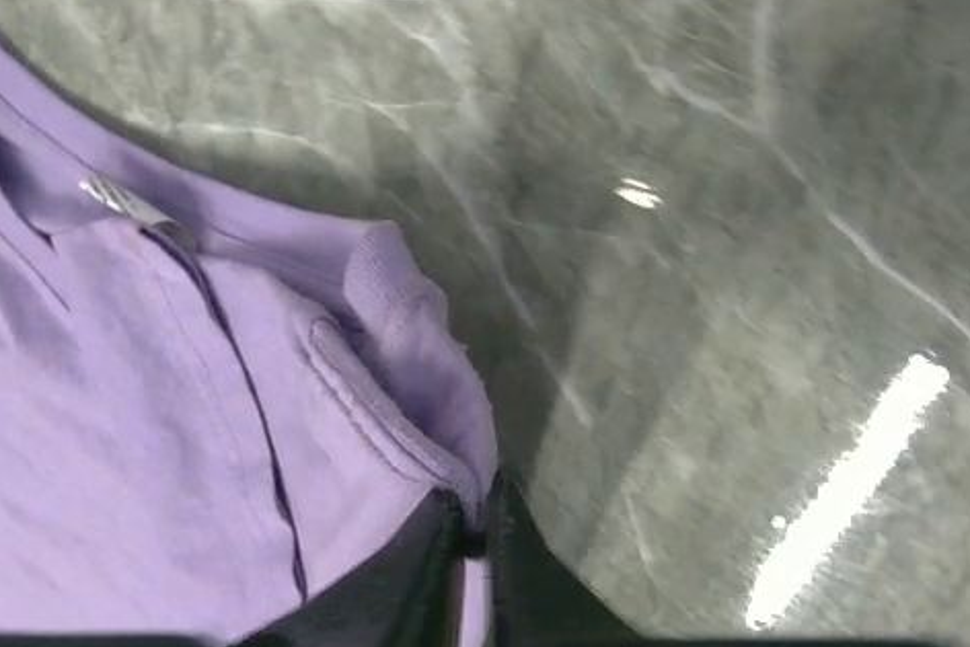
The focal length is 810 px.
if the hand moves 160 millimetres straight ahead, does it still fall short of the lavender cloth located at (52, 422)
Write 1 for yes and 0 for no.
0

